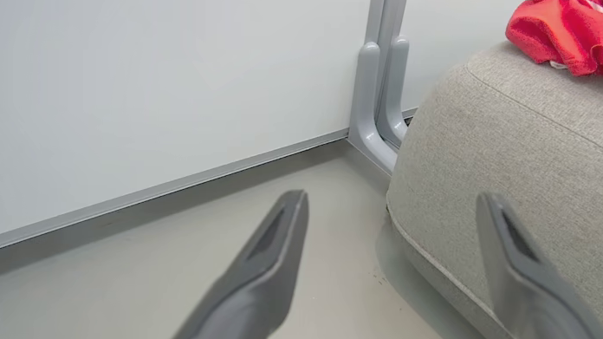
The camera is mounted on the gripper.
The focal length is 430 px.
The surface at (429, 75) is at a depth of 79 centimeters.
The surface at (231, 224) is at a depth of 62 centimeters.
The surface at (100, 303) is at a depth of 51 centimeters.
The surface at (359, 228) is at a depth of 64 centimeters.
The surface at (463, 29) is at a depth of 78 centimeters.
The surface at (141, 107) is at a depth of 53 centimeters.
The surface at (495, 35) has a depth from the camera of 83 centimeters.
